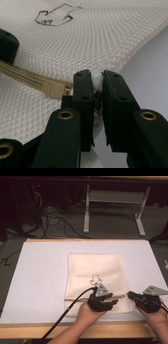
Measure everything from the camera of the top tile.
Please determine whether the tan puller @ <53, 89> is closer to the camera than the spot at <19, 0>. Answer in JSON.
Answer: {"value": true}
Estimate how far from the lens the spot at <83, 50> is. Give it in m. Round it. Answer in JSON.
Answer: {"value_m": 0.15}
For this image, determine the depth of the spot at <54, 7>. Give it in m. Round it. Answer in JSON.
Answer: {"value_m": 0.27}
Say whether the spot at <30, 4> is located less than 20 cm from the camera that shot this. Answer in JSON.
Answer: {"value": false}
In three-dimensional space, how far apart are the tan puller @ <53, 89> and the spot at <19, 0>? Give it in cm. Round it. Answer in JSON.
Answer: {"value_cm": 23}
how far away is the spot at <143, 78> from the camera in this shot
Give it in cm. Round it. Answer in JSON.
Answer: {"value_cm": 19}
